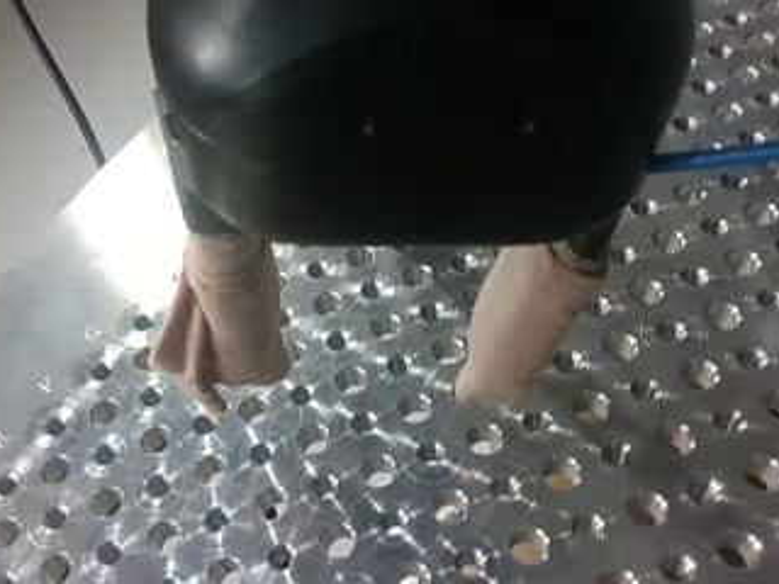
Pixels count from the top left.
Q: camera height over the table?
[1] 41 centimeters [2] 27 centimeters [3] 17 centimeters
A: [3] 17 centimeters
